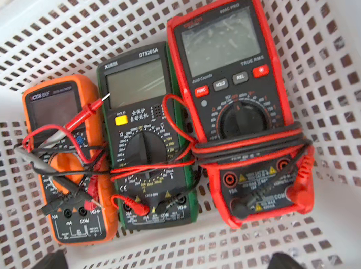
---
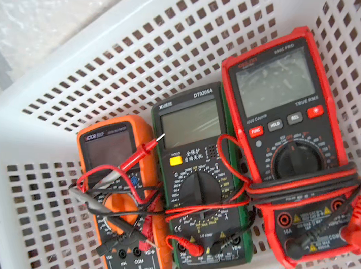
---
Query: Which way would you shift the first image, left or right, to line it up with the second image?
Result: right
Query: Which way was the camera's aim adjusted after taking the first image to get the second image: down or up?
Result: up
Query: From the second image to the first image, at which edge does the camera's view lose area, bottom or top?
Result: top
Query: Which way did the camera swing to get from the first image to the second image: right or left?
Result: left
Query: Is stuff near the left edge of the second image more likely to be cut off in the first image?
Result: yes
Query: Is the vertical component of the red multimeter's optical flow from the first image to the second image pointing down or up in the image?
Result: down
